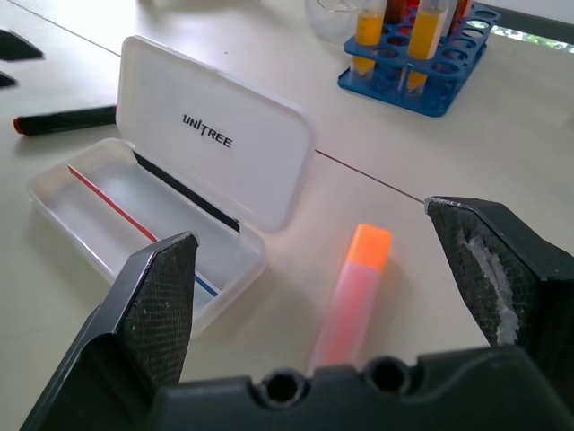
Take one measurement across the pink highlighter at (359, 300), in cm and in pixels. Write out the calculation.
Actual size ~ 2.7 cm
Opposite edges: (334, 292), (373, 305)
Size in pixels = sqrt((373 - 334)**2 + (305 - 292)**2) = 41 px
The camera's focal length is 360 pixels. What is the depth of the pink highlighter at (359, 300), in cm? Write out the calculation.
Depth = focal length * actual size / size in pixels = 360 * 2.7 / 41 = 23.7 cm
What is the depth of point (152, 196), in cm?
27.7
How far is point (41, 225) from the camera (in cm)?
25.2
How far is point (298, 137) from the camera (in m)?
0.210
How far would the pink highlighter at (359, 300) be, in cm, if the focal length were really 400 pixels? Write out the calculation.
Depth = focal length * actual size / size in pixels = 400 * 2.7 / 41 = 26.3 cm
